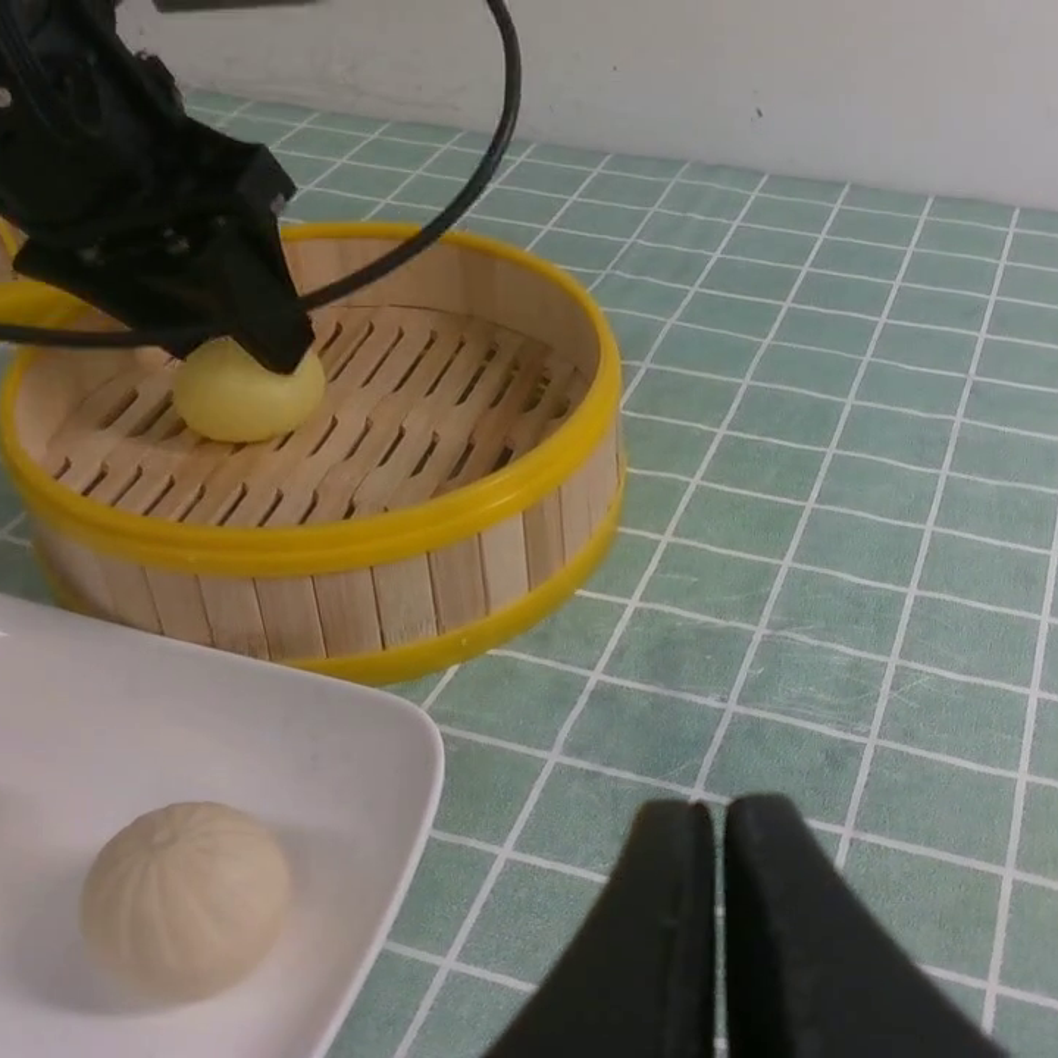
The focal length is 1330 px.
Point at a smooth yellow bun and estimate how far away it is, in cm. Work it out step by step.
Pixel: (244, 396)
Edge pixels: (174, 385), (320, 400)
Size in the image = sqrt((320 - 174)^2 + (400 - 385)^2) = 147 px
Real size ≈ 5.5 cm
Distance from the camera = focal length * real size / size in the image = 1330 * 5.5 / 147 = 49.8 cm
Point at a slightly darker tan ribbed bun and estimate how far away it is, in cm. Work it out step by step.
Pixel: (184, 895)
Edge pixels: (123, 829), (254, 972)
Size in the image = sqrt((254 - 123)^2 + (972 - 829)^2) = 194 px
Real size ≈ 5.2 cm
Distance from the camera = focal length * real size / size in the image = 1330 * 5.2 / 194 = 35.6 cm
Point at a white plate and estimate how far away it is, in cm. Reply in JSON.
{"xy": [62, 691], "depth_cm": 44.7}
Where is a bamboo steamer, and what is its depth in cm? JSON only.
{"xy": [310, 542], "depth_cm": 42.2}
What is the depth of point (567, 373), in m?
0.542
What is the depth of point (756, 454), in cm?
57.6
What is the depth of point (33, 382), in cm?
50.0
